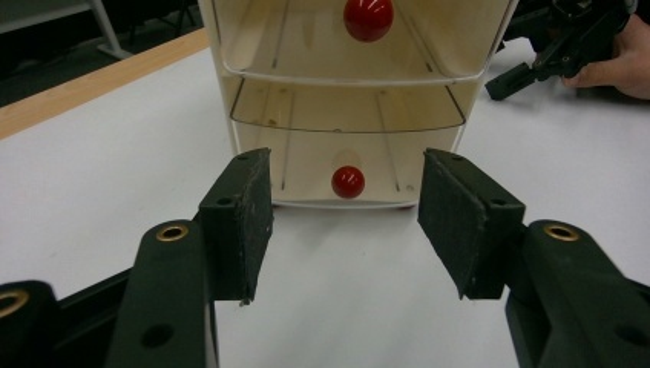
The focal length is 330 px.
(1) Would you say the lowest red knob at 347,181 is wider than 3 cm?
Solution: No.
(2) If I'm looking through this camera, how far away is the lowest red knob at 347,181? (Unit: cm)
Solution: 17.5 cm.
